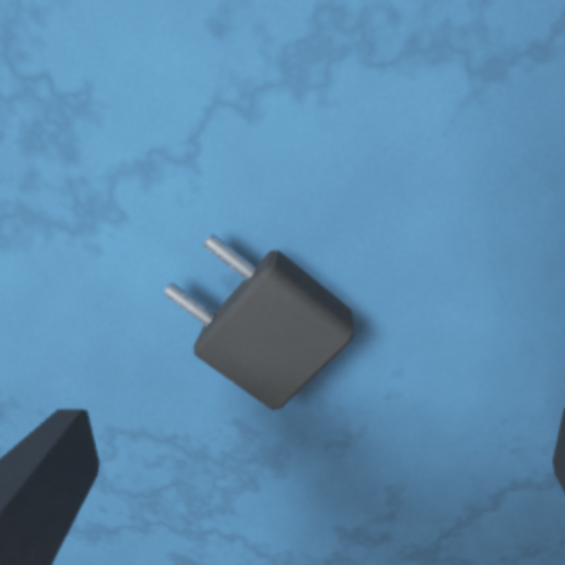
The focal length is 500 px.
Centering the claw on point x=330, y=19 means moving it 0 in to the right and 3 in up.
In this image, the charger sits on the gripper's left.
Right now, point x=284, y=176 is 3 in from the gripper tips.
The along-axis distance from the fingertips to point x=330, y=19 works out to 2 in.
